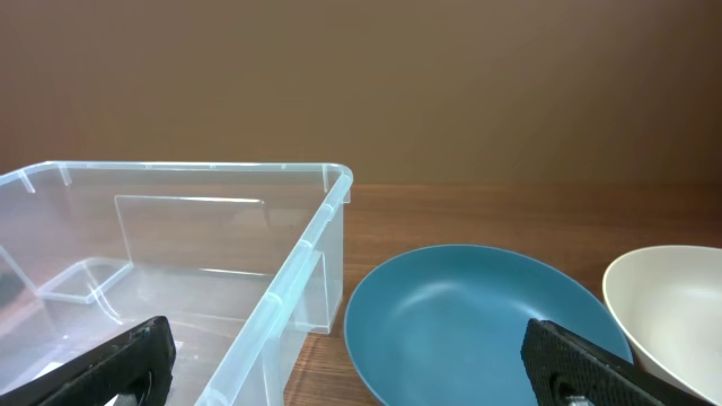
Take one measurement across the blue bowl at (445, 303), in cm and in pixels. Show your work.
Physical size ≈ 20.0 cm
Opposite edges: (344, 326), (614, 323)
Apparent size = √((614 - 344)² + (326 - 323)²) = 270 px
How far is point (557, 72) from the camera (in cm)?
52.1
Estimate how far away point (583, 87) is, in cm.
52.5
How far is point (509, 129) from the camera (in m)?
0.567
